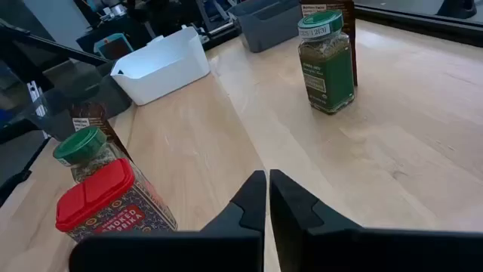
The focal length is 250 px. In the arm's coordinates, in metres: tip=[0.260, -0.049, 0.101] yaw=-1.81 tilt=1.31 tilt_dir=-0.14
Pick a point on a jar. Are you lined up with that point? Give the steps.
Jar: at (325, 60)
Going straight down, the gripper lands: below the picture
Offset right in the picture ~ 0.065 m
Offset up in the picture ~ 0.159 m
Picture right, in the arm's axes = (cos(yaw), sin(yaw)) = (cos(-1.81), sin(-1.81)) = (-0.237, -0.972)
Picture up, in the arm's axes = (-sin(yaw), cos(yaw)) = (0.972, -0.237)
Move = offset right * picture right + offset up * picture up = 0.065 * (-0.237, -0.972) + 0.159 * (0.972, -0.237) = (0.139, -0.101) m
Target = tip + move = (0.260, -0.049) + (0.139, -0.101) = (0.399, -0.150) m
Length of the move = sqrt(0.139**2 + (-0.101)**2) = 0.172 m
Lined up (within 0.02 m)? 0.172 >= 0.02, so no
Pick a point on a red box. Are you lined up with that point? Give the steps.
Red box: at (113, 205)
Going straight down, the gripper lands: below the picture
Offset right in the picture ~ -0.134 m
Offset up in the picture ~ 0.048 m
Picture right, in the arm's axes = (cos(yaw), sin(yaw)) = (cos(-1.81), sin(-1.81)) = (-0.237, -0.972)
Picture up, in the arm's axes = (-sin(yaw), cos(yaw)) = (0.972, -0.237)
Move = offset right * picture right + offset up * picture up = -0.134 * (-0.237, -0.972) + 0.048 * (0.972, -0.237) = (0.078, 0.119) m
Target = tip + move = (0.260, -0.049) + (0.078, 0.119) = (0.338, 0.070) m
Length of the move = sqrt(0.078**2 + 0.119**2) = 0.142 m
Lined up (within 0.02 m)? 0.142 >= 0.02, so no
